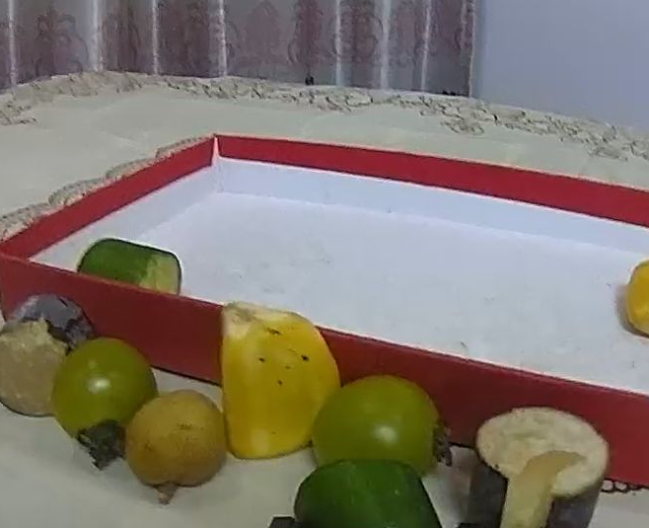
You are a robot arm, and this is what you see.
Q: The yellow chunk @ (279,381) and point (78,10): which is further from the camera? Tell me briefly.
A: As for the yellow chunk @ (279,381) and point (78,10), the farther away is point (78,10).
Q: Tell which is farther away: point (359,264) or point (540,108). Tell me briefly.
A: Of point (359,264) and point (540,108), the camera is farther from point (540,108).
